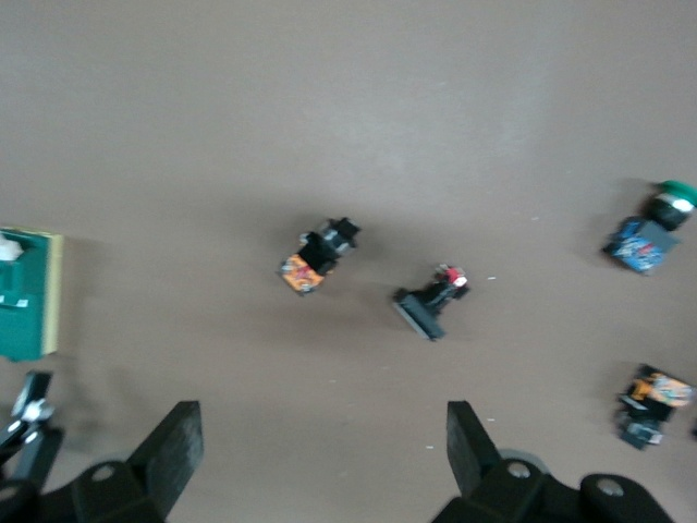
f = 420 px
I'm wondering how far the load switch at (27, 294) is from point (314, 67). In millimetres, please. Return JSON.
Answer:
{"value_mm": 325}
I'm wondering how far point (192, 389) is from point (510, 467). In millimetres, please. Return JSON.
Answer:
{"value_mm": 385}
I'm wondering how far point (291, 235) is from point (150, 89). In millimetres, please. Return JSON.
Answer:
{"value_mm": 178}
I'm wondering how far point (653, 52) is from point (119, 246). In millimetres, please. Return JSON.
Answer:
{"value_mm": 505}
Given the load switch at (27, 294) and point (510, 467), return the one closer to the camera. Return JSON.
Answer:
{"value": "point (510, 467)"}
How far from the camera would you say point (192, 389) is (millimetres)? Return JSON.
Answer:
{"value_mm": 424}
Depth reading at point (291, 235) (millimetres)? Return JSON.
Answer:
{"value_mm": 391}
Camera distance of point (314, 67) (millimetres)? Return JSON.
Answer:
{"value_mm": 362}
